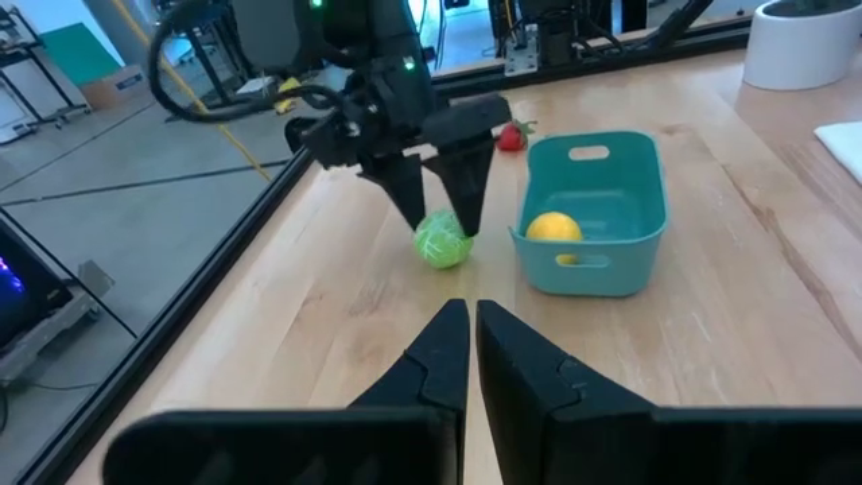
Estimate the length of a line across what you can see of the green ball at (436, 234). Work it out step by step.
True size ≈ 4.7 cm
Opposite edges: (425, 218), (457, 263)
Apparent size = √((457 - 425)² + (263 - 218)²) = 55 px
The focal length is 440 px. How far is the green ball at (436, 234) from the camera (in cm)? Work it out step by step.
Depth = focal length × true size / apparent size = 440 × 4.7 / 55 = 37.6 cm
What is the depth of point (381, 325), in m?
0.35
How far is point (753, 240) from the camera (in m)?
0.32
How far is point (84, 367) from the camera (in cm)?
175.7
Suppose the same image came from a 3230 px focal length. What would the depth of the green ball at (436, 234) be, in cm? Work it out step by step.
Depth = focal length × true size / apparent size = 3230 × 4.7 / 55 = 276.0 cm
